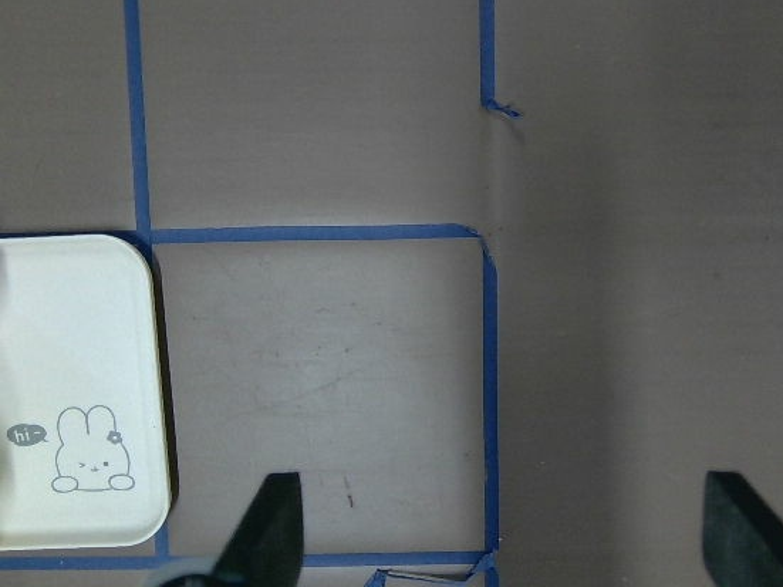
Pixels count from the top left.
[request] Test item: indicate whether the cream bear tray at (83, 448) is located left or right of the gripper.
Options: left | right
[reply] left
[request] How far off is the cream bear tray at (83, 448) from whoever took this picture?
Options: 92 cm | 47 cm | 179 cm
[reply] 47 cm
